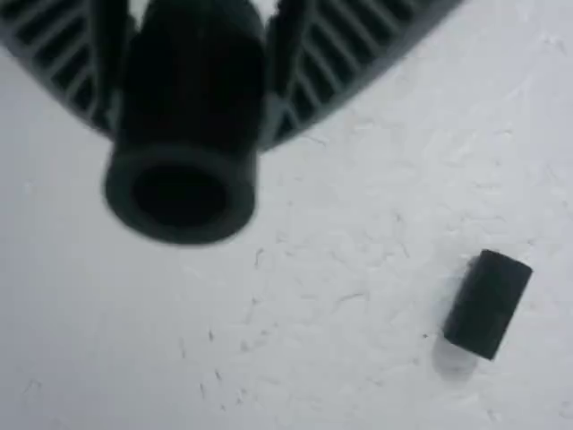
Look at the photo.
Prompt: distance from camera to point (441,253), in centimeters? Reply in plain English.
Response: The z-distance from the camera to point (441,253) is 23.4 centimeters.

Prompt: Depth estimate for point (420,236), please. I need it in centimeters. Reply in plain English.
Response: Point (420,236) is at a depth of 23.8 centimeters.

Prompt: So how far away from us is point (438,236) in this picture, in centimeters? Reply in plain English.
Response: Point (438,236) is at a depth of 23.5 centimeters.

